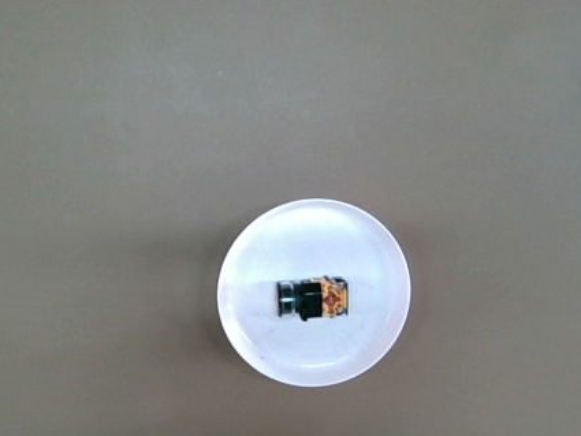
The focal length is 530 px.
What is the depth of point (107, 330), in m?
0.53
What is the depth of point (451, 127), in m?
0.50
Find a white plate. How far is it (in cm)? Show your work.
Location: (304, 239)
Endpoints: (218, 293), (409, 293)
Size in the image = 409 − 218 = 191 px
Actual size ≈ 18.5 cm
Distance = focal length × actual size / size in the image = 530 × 18.5 / 191 = 51.3 cm
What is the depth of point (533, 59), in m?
0.49
